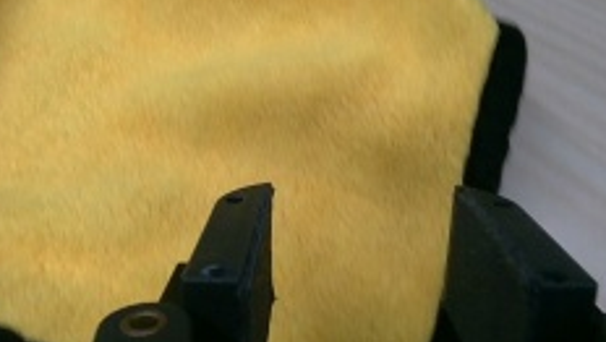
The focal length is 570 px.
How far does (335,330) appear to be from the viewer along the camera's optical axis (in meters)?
0.137

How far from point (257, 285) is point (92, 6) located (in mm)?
157

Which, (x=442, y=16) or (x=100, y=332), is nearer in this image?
(x=100, y=332)

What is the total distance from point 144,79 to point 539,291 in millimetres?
146

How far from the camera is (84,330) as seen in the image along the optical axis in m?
0.140

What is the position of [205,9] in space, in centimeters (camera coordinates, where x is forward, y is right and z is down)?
(18.7, -3.2, -5.3)

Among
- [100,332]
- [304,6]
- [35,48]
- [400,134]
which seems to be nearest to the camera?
[100,332]

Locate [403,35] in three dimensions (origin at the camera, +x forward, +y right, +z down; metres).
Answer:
(0.158, 0.028, -0.037)

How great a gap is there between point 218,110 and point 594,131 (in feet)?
0.370

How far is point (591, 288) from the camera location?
6.8 centimetres

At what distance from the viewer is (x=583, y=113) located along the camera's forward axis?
17.2 cm

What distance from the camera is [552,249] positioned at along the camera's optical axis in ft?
0.251

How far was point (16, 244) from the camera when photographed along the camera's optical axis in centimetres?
15.4

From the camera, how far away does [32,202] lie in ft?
0.529

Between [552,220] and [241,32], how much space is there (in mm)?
108

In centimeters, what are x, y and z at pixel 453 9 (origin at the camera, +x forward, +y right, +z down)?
(15.3, 4.0, -4.3)

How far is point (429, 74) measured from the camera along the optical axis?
153 millimetres

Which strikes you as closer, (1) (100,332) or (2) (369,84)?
(1) (100,332)

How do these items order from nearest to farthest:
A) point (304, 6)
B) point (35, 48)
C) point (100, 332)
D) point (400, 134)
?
point (100, 332)
point (400, 134)
point (304, 6)
point (35, 48)

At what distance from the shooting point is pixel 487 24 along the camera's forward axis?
0.150 m

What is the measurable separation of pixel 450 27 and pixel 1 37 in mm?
148

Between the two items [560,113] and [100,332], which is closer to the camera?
[100,332]

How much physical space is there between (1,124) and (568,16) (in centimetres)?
18.8
